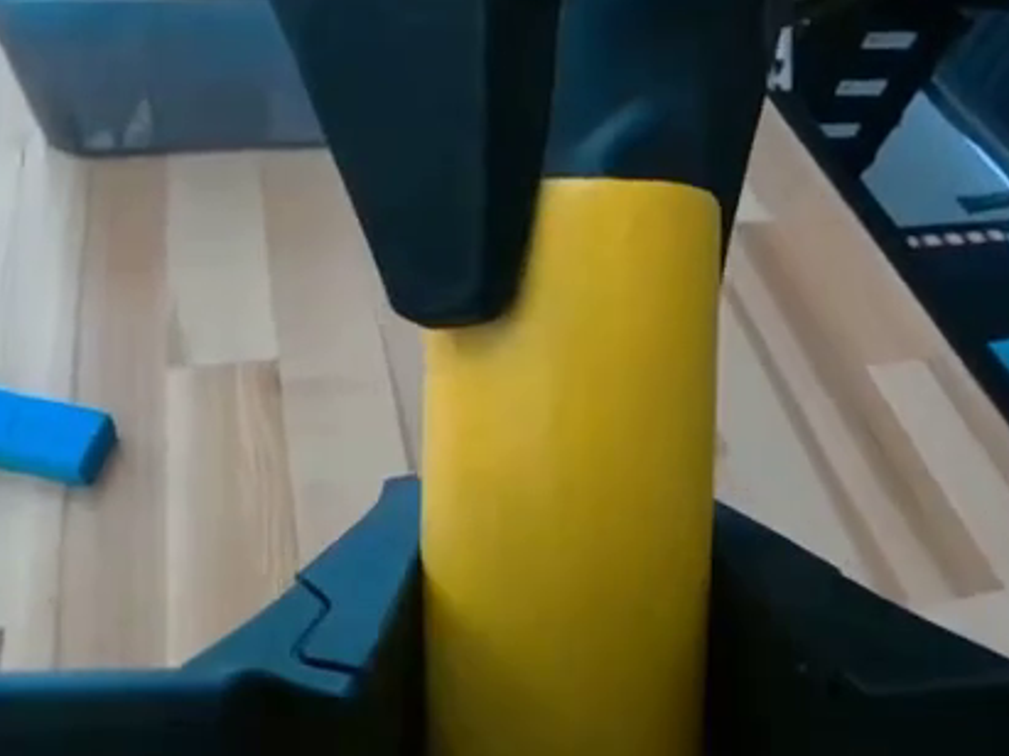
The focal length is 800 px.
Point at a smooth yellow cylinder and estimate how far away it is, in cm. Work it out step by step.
Location: (568, 389)
Edges: (422, 492), (711, 503)
Apparent size = √((711 - 422)² + (503 - 492)²) = 289 px
Actual size ≈ 2.8 cm
Distance = focal length × actual size / apparent size = 800 × 2.8 / 289 = 7.8 cm
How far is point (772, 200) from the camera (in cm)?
43.5
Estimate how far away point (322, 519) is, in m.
0.283
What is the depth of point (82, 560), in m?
0.263
